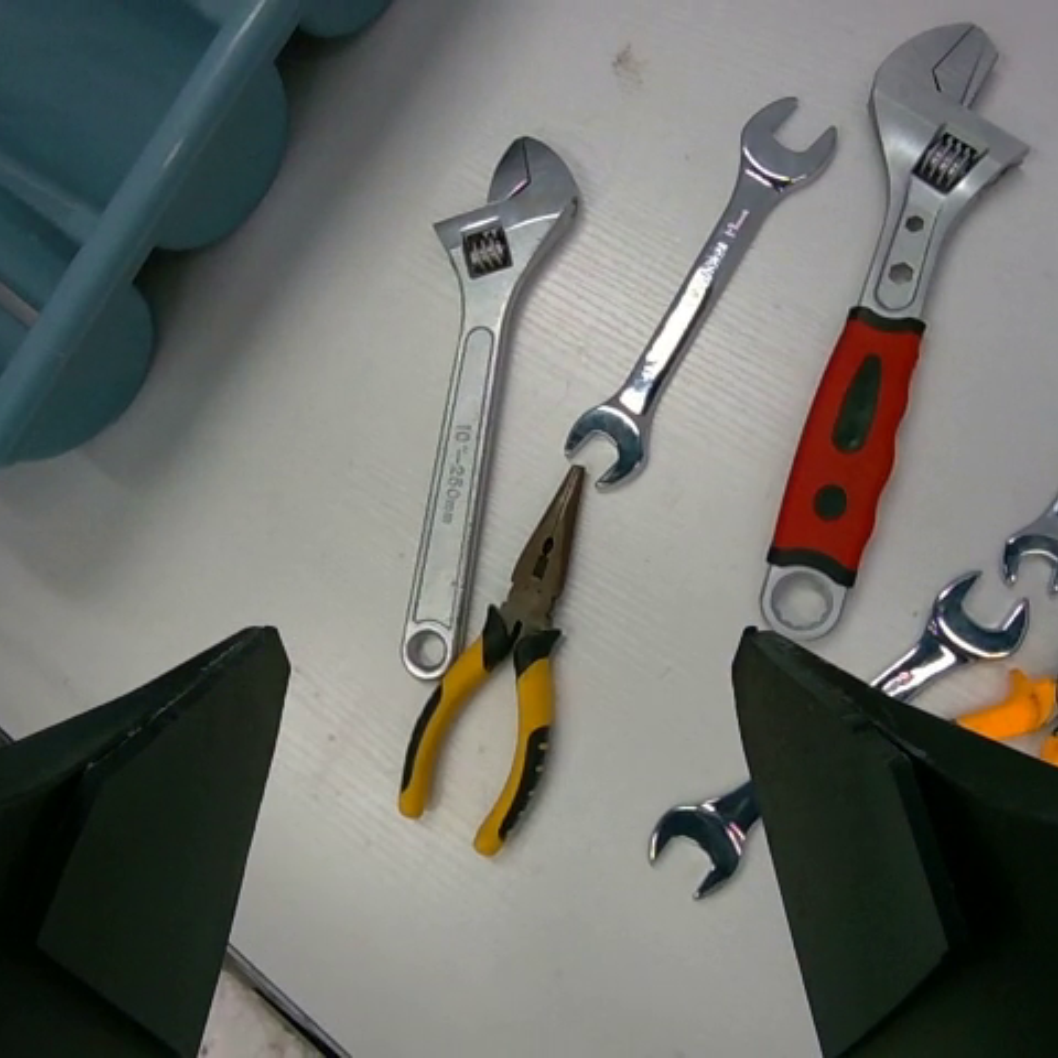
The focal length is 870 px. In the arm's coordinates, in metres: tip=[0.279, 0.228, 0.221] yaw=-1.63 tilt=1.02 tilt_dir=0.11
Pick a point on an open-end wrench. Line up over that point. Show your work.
Open-end wrench: pixel (702, 298)
Going straight down, the gripper lands at: (653, 651)
Gap right in the picture ≈ 0.024 m
Gap up in the picture ≈ 0.147 m
Picture right, in the arm's axes = (cos(yaw), sin(yaw)) = (cos(-1.63), sin(-1.63)) = (-0.059, -0.998)
Picture up, in the arm's axes = (-sin(yaw), cos(yaw)) = (0.998, -0.059)
Move = gap right × picture right + gap up × picture up = 0.024 × (-0.059, -0.998) + 0.147 × (0.998, -0.059) = (0.145, -0.033) m
Goal = tip + move = (0.279, 0.228) + (0.145, -0.033) = (0.424, 0.195) m
Distance to move = √(0.145² + (-0.033)²) = 0.149 m
Lined up to begin with (within 0.02 m)? 0.149 ≥ 0.02, so no
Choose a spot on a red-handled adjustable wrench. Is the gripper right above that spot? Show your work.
Red-handled adjustable wrench: pixel (887, 375)
Going straight down, the gripper lands at: (653, 651)
Gap right in the picture ≈ 0.093 m
Gap up in the picture ≈ 0.104 m
Picture right, in the arm's axes = (cos(yaw), sin(yaw)) = (cos(-1.63), sin(-1.63)) = (-0.059, -0.998)
Picture up, in the arm's axes = (-sin(yaw), cos(yaw)) = (0.998, -0.059)
Move = gap right × picture right + gap up × picture up = 0.093 × (-0.059, -0.998) + 0.104 × (0.998, -0.059) = (0.098, -0.099) m
Goal = tip + move = (0.279, 0.228) + (0.098, -0.099) = (0.377, 0.129) m
Distance to move = √(0.098² + (-0.099)²) = 0.139 m
Lined up (within 0.02 m)? 0.139 ≥ 0.02, so no
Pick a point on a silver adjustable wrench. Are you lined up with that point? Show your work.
Silver adjustable wrench: pixel (477, 400)
Going straight down, the gripper lands at: (653, 651)
Gap right in the picture ≈ -0.073 m
Gap up in the picture ≈ 0.110 m
Picture right, in the arm's axes = (cos(yaw), sin(yaw)) = (cos(-1.63), sin(-1.63)) = (-0.059, -0.998)
Picture up, in the arm's axes = (-sin(yaw), cos(yaw)) = (0.998, -0.059)
Move = gap right × picture right + gap up × picture up = -0.073 × (-0.059, -0.998) + 0.110 × (0.998, -0.059) = (0.114, 0.066) m
Goal = tip + move = (0.279, 0.228) + (0.114, 0.066) = (0.393, 0.294) m
Distance to move = √(0.114² + 0.066²) = 0.132 m
Lined up (within 0.02 m)? 0.132 ≥ 0.02, so no
